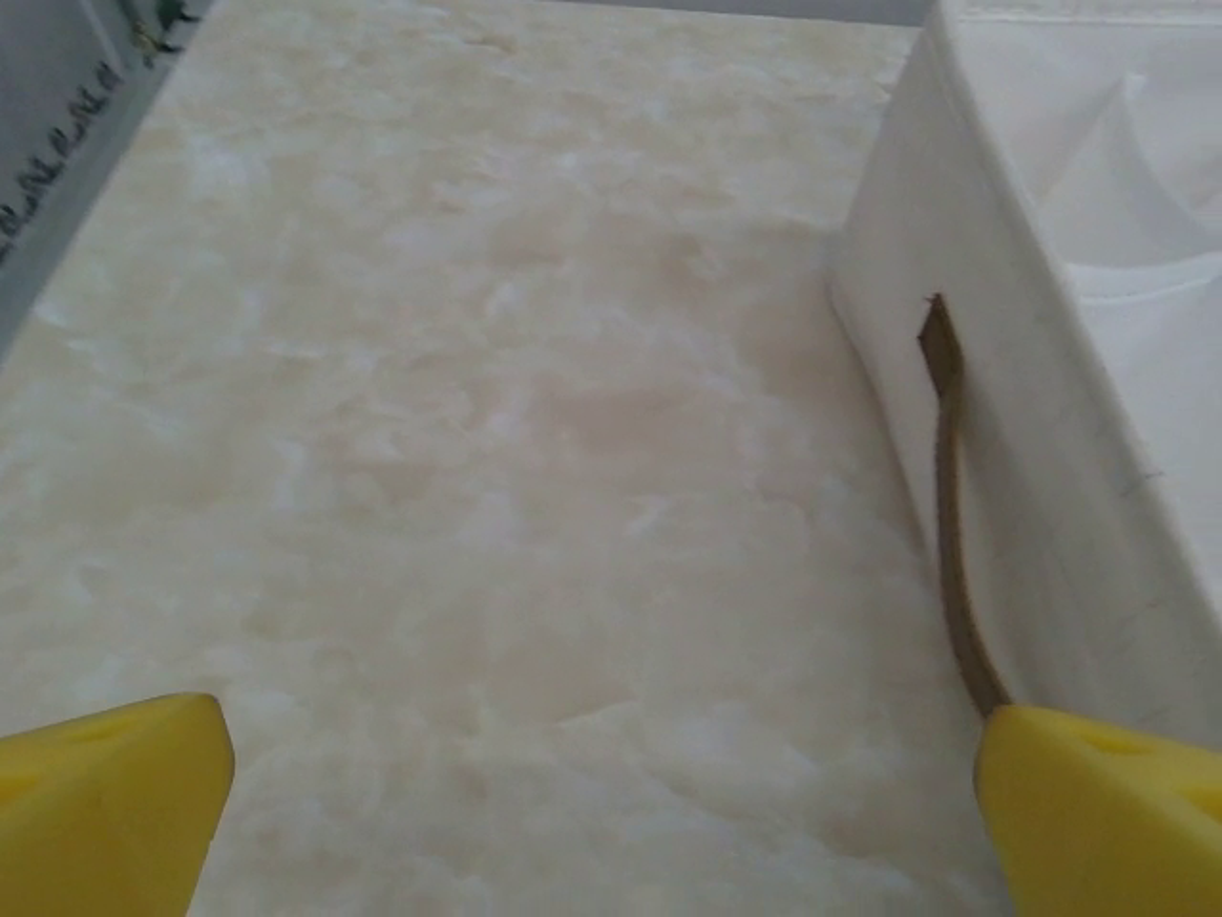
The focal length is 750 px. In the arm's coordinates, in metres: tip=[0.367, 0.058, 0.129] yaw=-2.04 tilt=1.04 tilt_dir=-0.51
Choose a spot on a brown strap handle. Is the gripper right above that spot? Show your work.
Brown strap handle: pixel (940, 344)
Where the gripper would land: (575, 851)
Offset right in the picture ≈ 0.093 m
Offset up in the picture ≈ 0.113 m
Picture right, in the arm's axes = (cos(yaw), sin(yaw)) = (cos(-2.04), sin(-2.04)) = (-0.452, -0.892)
Picture up, in the arm's axes = (-sin(yaw), cos(yaw)) = (0.892, -0.452)
Move = offset right · picture right + offset up · picture up = 0.093 · (-0.452, -0.892) + 0.113 · (0.892, -0.452) = (0.059, -0.134) m
New position = tip + move = (0.367, 0.058) + (0.059, -0.134) = (0.426, -0.076) m
Distance to move = √(0.059² + (-0.134)²) = 0.146 m
Lined up (within 0.02 m)? 0.146 ≥ 0.02, so no
